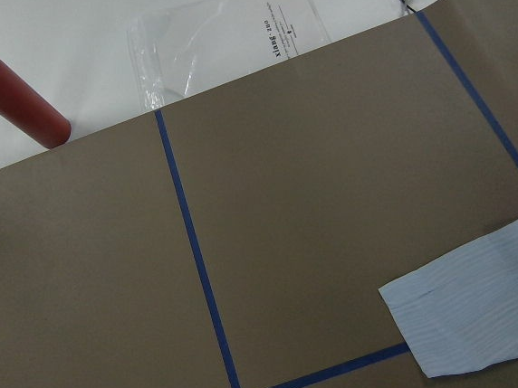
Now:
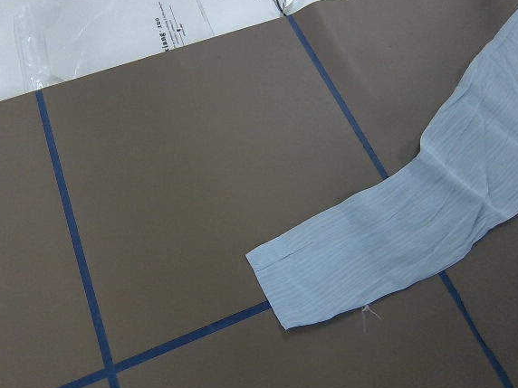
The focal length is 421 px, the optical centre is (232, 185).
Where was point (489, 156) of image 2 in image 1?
out of view
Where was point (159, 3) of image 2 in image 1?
[268, 3]
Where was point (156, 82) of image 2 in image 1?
[273, 97]
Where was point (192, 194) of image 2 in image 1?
[317, 220]
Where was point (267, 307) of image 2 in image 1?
[406, 350]
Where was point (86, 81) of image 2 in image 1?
[203, 98]
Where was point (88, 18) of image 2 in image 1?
[197, 26]
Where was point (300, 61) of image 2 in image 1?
[435, 64]
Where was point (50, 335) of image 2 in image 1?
[180, 362]
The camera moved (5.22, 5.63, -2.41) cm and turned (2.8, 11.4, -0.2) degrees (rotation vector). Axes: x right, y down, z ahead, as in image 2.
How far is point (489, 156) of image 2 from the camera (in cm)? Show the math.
Same point in image 1: out of view, so can't triangulate
Depth ≈ 57.6 cm
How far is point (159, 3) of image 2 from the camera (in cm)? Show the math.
Same point in image 1: (268, 3)
Lens distortion: small
Without the rotation = (268, 3) rotated by (-2.8, -11.4, 0.2) degrees = (185, 27)
Shift in x = 185 - 159 = 26 px
Pixels from centre = 185 - 232 = -47 px
Depth = (focal length × move right - pixels from centre × move ahead) / shift = (421 × 5.22 - (-47) × (-2.41)) / 26 = (2197.62 - 113.27) / 26 = 2084.35 / 26 = 80.2 cm
